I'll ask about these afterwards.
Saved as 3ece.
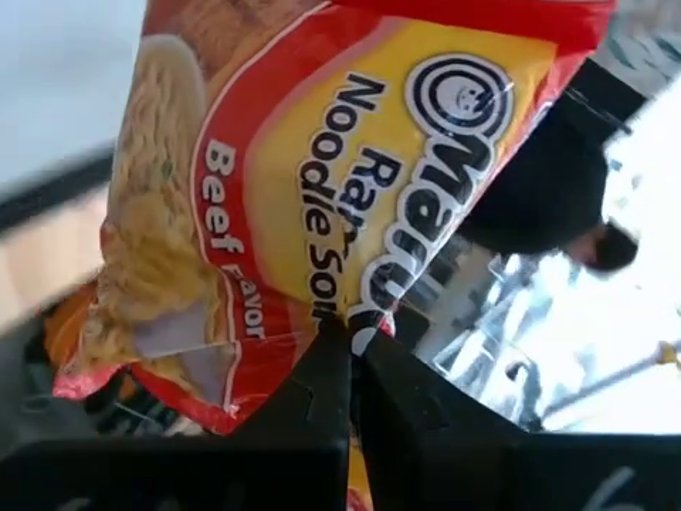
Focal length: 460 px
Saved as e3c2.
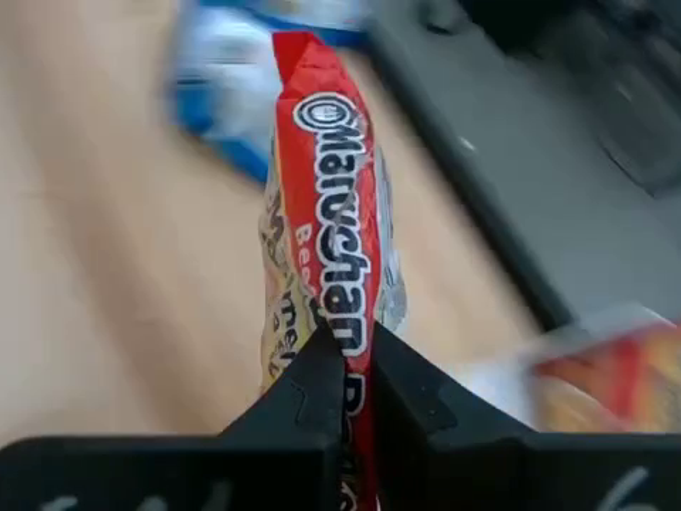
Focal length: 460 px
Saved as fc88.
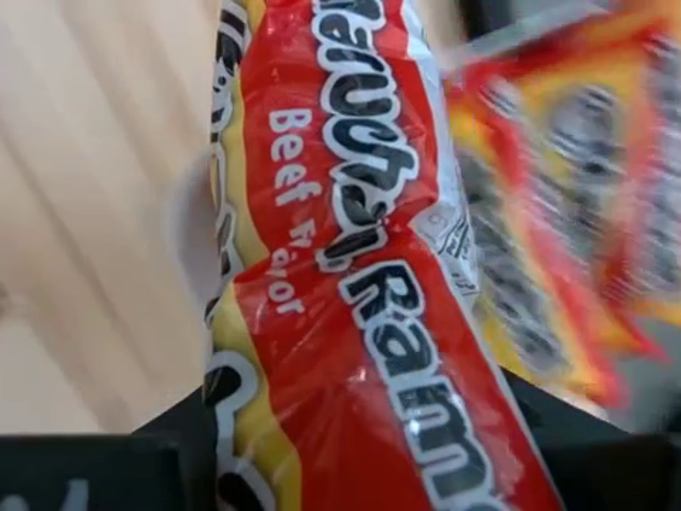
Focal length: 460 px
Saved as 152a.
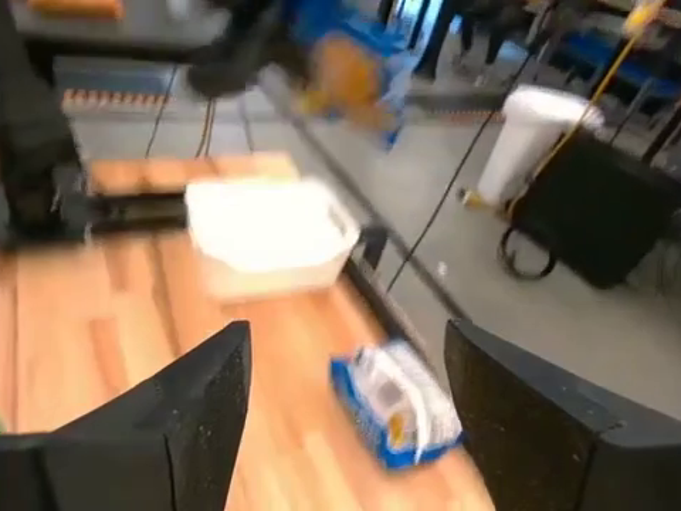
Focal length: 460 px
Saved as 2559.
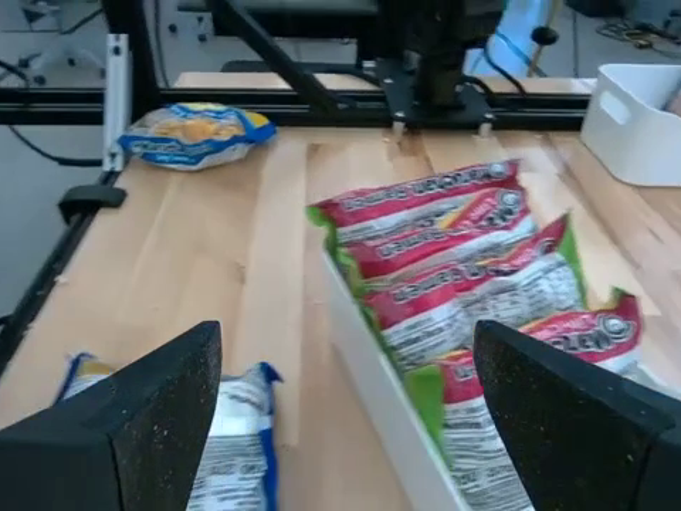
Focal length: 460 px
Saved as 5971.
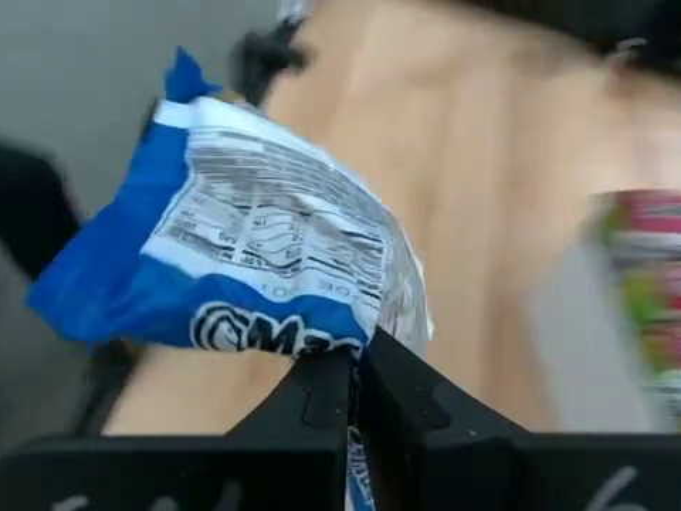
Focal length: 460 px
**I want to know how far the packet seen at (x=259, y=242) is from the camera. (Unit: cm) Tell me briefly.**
Roughly 10.0 cm from the viewpoint.

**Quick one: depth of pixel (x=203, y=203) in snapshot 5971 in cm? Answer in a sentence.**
It's 10.1 cm away.

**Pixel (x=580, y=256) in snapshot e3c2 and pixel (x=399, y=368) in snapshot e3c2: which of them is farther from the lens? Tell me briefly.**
Pixel (x=580, y=256) in snapshot e3c2, I'd say.

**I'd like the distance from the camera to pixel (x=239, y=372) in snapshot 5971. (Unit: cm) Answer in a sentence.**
It's 25.5 cm away.

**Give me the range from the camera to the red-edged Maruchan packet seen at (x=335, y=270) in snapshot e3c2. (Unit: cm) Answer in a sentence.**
I'd say 9.3 cm.

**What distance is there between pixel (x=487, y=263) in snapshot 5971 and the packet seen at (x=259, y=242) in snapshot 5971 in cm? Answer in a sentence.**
I'd say 25.9 cm.

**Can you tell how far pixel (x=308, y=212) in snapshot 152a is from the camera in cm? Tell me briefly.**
Estimated at 63.4 cm.

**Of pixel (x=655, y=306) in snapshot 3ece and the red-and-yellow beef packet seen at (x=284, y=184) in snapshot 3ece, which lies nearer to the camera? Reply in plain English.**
Looks like the red-and-yellow beef packet seen at (x=284, y=184) in snapshot 3ece.

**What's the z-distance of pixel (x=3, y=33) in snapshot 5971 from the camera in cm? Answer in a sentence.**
The camera is 137.8 cm from pixel (x=3, y=33) in snapshot 5971.

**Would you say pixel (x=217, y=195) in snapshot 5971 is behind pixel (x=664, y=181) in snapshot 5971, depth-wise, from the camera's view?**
Nope

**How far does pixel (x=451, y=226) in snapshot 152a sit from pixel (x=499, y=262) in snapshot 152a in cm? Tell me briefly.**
Close to 30.7 cm.

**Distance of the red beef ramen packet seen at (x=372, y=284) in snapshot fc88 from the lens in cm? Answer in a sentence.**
I'd say 6.4 cm.

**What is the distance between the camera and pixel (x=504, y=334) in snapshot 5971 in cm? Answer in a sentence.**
The camera is 30.4 cm from pixel (x=504, y=334) in snapshot 5971.

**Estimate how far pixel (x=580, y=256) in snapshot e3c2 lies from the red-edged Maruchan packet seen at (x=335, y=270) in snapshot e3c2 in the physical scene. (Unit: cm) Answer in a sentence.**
My estimate is 203.2 cm.

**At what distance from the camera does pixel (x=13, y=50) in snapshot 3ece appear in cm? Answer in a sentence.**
It's about 16.4 cm away.

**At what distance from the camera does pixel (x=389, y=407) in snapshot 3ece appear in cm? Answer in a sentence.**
It's 7.2 cm away.

